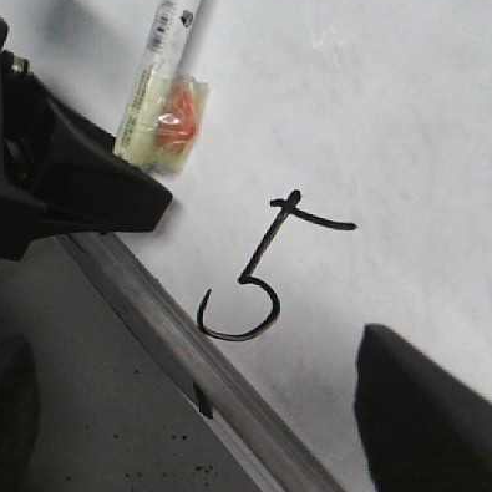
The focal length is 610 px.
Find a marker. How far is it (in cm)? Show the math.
Pixel: (177, 10)
Edge pixels: (144, 52), (179, 63)
Span in the image = √((179 - 144)² + (63 - 52)²) = 37 px
Actual span ≈ 1.5 cm
Depth = focal length × actual span / span in the image = 610 × 1.5 / 37 = 24.7 cm
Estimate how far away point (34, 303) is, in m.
1.26
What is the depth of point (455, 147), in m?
0.21
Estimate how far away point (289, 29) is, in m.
0.24
